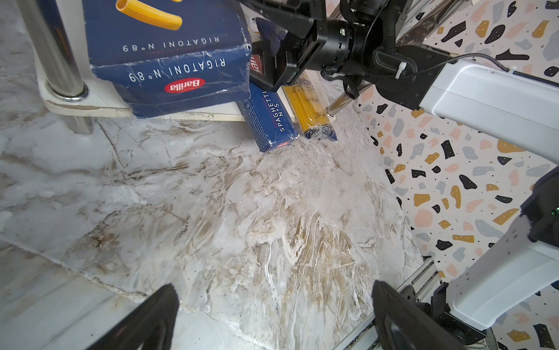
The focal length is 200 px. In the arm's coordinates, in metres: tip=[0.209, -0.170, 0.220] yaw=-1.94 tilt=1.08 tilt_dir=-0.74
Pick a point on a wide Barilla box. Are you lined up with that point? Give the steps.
Wide Barilla box: at (169, 50)
Spot straight below the gripper: (183, 294)
Error right in the image ≈ -0.082 m
Error up in the image ≈ 0.178 m
Image right, in the arm's axes = (cos(yaw), sin(yaw)) = (cos(-1.94), sin(-1.94)) = (-0.361, -0.933)
Image up, in the arm's axes = (-sin(yaw), cos(yaw)) = (0.933, -0.361)
Move = error right · image right + error up · image up = -0.082 · (-0.361, -0.933) + 0.178 · (0.933, -0.361) = (0.196, 0.012) m
Target = tip + move = (0.209, -0.170) + (0.196, 0.012) = (0.405, -0.158) m
Length of the move = √(0.196² + 0.012²) = 0.196 m
Lined up (within 0.02 m)? 0.196 ≥ 0.02, so no
